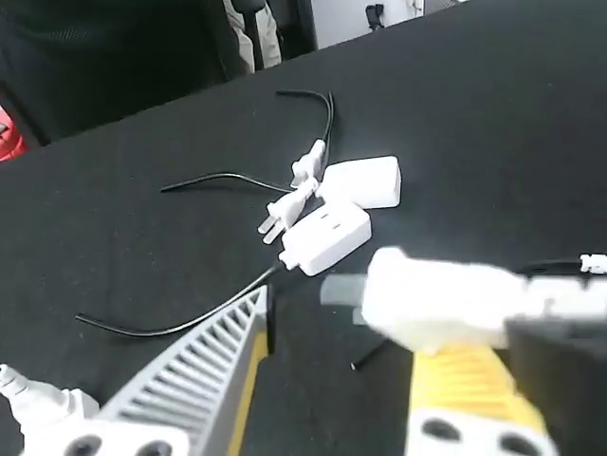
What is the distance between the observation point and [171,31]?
2.361 ft

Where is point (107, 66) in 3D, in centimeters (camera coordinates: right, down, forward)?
(-29.8, -24.9, 69.7)

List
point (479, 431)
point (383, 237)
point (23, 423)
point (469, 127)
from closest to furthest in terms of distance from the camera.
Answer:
point (479, 431), point (23, 423), point (383, 237), point (469, 127)

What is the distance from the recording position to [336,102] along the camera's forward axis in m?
0.38

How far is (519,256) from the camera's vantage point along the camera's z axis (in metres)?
0.24

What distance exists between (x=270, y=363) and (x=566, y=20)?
1.323 feet

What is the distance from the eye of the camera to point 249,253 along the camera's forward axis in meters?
0.28

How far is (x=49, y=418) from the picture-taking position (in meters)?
0.20

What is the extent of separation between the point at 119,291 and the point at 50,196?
0.14 meters

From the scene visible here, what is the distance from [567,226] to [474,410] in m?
0.21

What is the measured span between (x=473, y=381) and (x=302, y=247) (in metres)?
0.17

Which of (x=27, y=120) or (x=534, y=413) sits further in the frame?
(x=27, y=120)

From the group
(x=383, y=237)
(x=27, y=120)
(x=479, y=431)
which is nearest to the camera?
(x=479, y=431)

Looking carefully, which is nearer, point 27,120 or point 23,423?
point 23,423

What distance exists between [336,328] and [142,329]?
11.4cm

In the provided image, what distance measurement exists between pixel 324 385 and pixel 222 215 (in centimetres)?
14.4

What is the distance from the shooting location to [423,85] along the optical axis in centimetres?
36.8

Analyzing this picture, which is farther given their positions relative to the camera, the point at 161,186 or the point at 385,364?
the point at 161,186

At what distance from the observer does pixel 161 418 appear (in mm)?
79

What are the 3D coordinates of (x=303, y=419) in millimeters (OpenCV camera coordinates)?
(5, 93, 204)

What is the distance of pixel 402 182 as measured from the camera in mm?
296

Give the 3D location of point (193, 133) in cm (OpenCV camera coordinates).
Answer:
(-8.8, -7.9, 38.4)

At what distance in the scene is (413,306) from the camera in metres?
0.09
